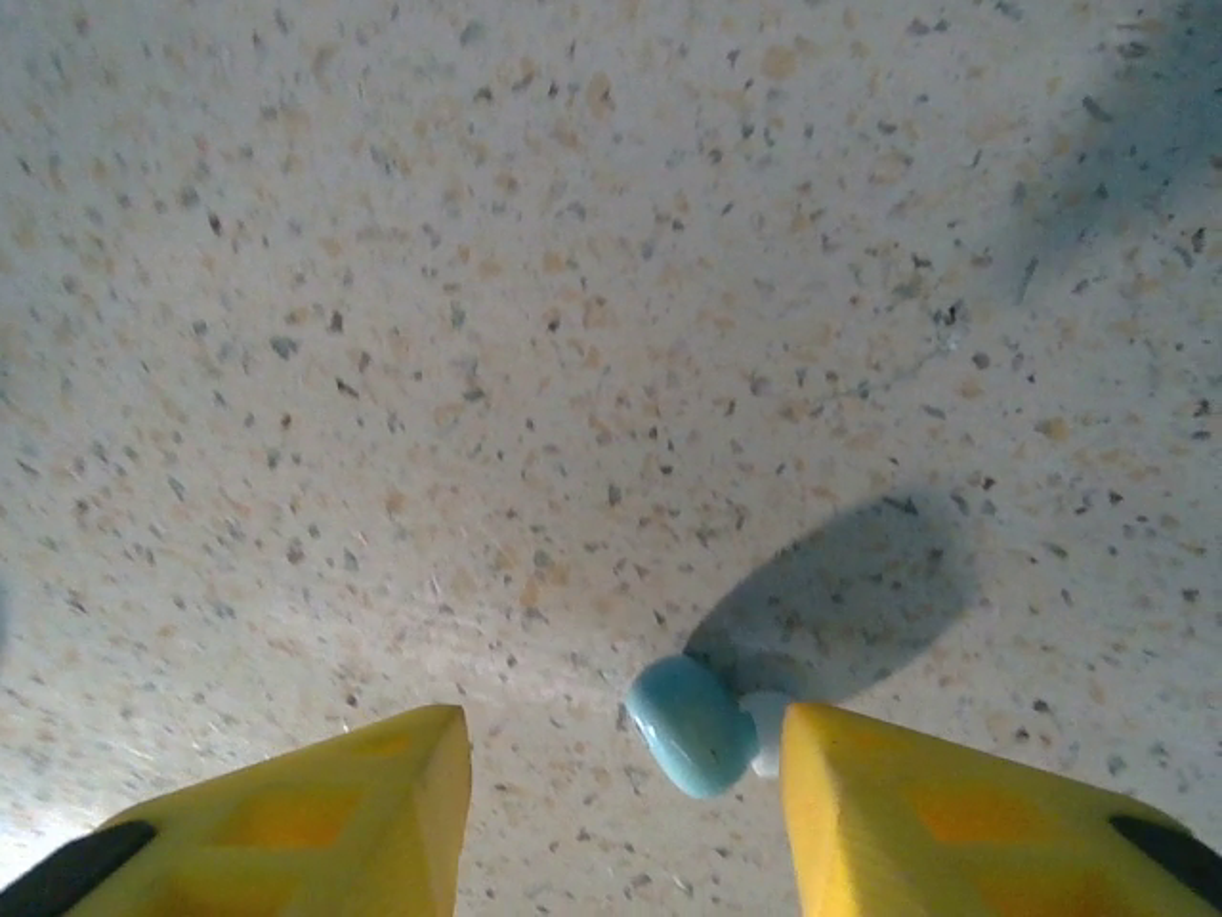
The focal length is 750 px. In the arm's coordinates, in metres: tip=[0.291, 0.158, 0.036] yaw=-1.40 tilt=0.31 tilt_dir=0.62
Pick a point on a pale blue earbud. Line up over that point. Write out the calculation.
Pale blue earbud: at (692, 726)
Spot straight below the gripper: (643, 671)
Gap right in the picture ≈ 0.007 m
Gap up in the picture ≈ -0.006 m
Picture right, in the arm's axes = (cos(yaw), sin(yaw)) = (cos(-1.40), sin(-1.40)) = (0.170, -0.985)
Picture up, in the arm's axes = (-sin(yaw), cos(yaw)) = (0.985, 0.170)
Move = gap right · picture right + gap up · picture up = 0.007 · (0.170, -0.985) + (-0.006) · (0.985, 0.170) = (-0.005, -0.008) m
Target = tip + move = (0.291, 0.158) + (-0.005, -0.008) = (0.286, 0.150) m
Length of the move = √((-0.005)² + (-0.008)²) = 0.009 m
Already lined up (within 0.02 m)? 0.009 < 0.02, so yes
